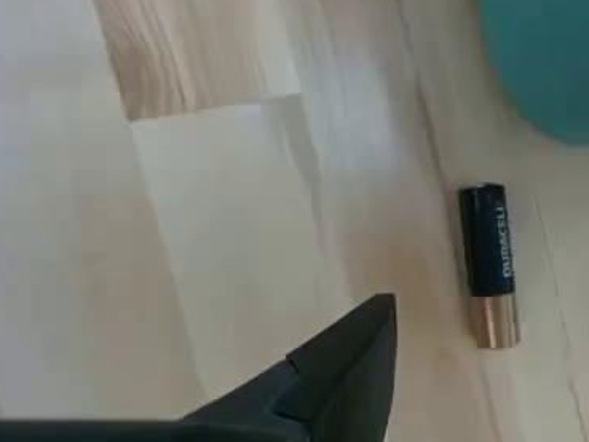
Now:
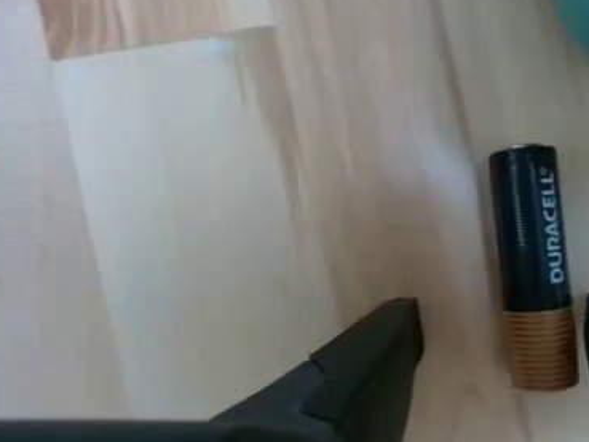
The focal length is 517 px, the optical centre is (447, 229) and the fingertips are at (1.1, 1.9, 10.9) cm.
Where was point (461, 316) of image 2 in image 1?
[437, 301]
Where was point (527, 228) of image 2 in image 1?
[486, 241]
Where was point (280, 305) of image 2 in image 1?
[311, 296]
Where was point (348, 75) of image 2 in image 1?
[356, 130]
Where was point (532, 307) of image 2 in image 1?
[490, 293]
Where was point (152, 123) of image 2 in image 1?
[210, 166]
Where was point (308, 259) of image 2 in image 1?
[331, 262]
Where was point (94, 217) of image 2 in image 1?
[167, 235]
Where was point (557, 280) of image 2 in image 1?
[507, 275]
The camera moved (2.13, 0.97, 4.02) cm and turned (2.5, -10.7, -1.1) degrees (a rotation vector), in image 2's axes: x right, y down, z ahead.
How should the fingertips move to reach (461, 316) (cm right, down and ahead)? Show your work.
Match in image 1: (437, 301)
Lens distortion: small
With the camera's turn undone = (437, 301) rotated by (-2.5, 10.7, 1.1) degrees = (533, 326)
Disparity in x = 533 − 461 = 72 px
Pixels from centre = 533 − 447 = 86 px
Depth = (focal length × move right − pixels from centre × move ahead) ÷ disparity = (517 × 2.13 − 86 × 4.02) ÷ 72 = (1101.21 − 345.72) ÷ 72 = 755.49 ÷ 72 = 10.5 cm
Right of the camera = (x − centre x) × depth ÷ focal length = (461 − 447) × 10.5 ÷ 517 = 0.3 cm
Down from the camera = (y − centre y) × depth ÷ focal length = (316 − 229) × 10.5 ÷ 517 = 1.8 cm
Offset = (right, down, depth) − fingertips = (0.3, 1.8, 10.5) − (1.1, 1.9, 10.9) = (-0.8, -0.1, -0.4) cm
Would the fingertips close on that exact spot? yes
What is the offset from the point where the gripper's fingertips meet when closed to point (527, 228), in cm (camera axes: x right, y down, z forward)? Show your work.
Match in image 1: (486, 241)
Lens distortion: small
With the camera's turn undone = (486, 241) rotated by (-2.5, 10.7, 1.1) degrees = (585, 266)
Disparity in x = 585 − 527 = 58 px
Pixels from centre = 585 − 447 = 138 px
Depth = (focal length × move right − pixels from centre × move ahead) ÷ disparity = (517 × 2.13 − 138 × 4.02) ÷ 58 = (1101.21 − 554.76) ÷ 58 = 546.45 ÷ 58 = 9.4 cm
Right of the camera = (x − centre x) × depth ÷ focal length = (527 − 447) × 9.4 ÷ 517 = 1.5 cm
Down from the camera = (y − centre y) × depth ÷ focal length = (228 − 229) × 9.4 ÷ 517 = 0.0 cm
Offset = (right, down, depth) − fingertips = (1.5, 0.0, 9.4) − (1.1, 1.9, 10.9) = (0.4, -1.9, -1.5) cm
Would the fingertips close on that exact spot? no
